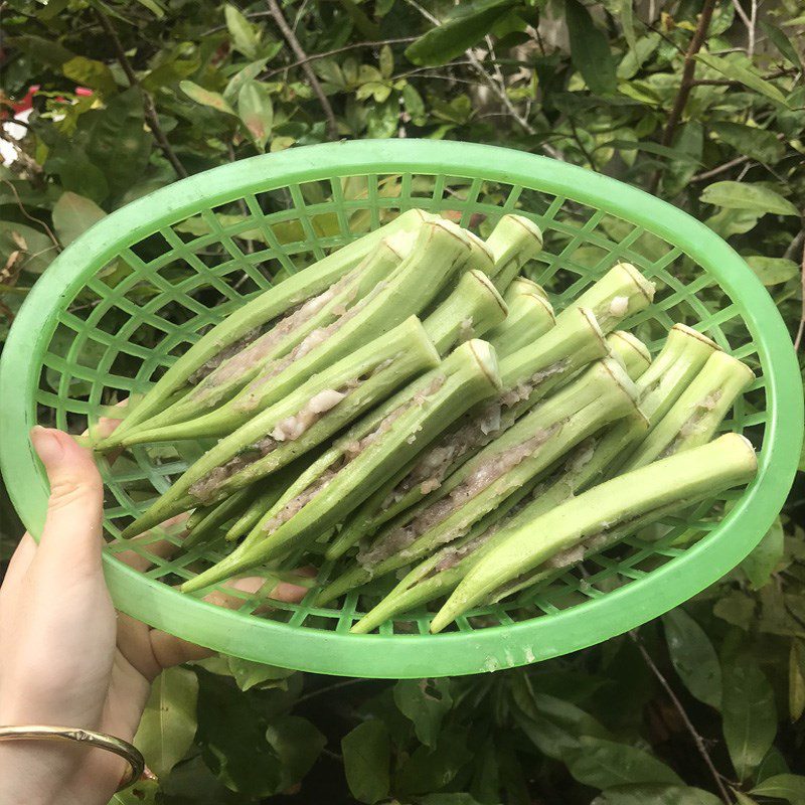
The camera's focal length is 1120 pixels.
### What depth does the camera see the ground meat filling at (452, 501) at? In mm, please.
Looks like 348 mm.

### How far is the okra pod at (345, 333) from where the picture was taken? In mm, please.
Somewhere near 346 mm.

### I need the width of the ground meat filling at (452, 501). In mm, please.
It's about 12 mm across.

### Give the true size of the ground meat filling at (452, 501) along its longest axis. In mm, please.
Maybe 76 mm.

